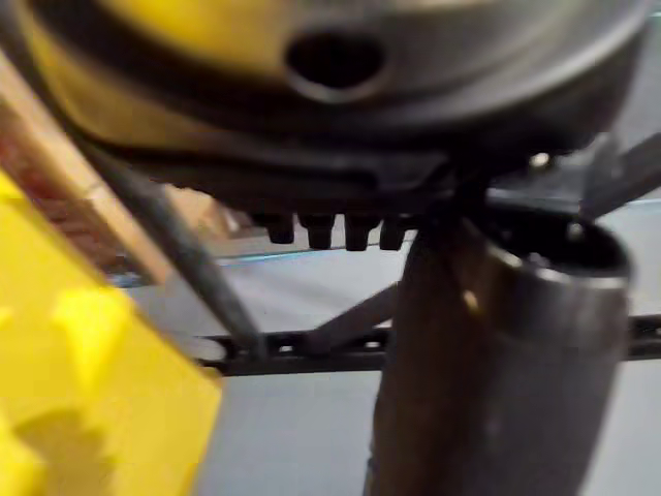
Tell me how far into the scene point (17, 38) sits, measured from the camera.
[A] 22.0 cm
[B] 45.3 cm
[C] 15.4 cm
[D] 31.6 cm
[C]
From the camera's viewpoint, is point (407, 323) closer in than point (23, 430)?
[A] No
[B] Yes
[B]
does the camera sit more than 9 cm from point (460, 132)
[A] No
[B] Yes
[A]
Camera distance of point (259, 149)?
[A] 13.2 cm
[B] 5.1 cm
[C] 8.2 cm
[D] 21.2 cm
[B]
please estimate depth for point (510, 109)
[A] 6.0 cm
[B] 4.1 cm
[B]
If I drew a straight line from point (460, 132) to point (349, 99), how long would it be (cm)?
1.7 cm
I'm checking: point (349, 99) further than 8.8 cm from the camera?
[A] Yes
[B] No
[B]
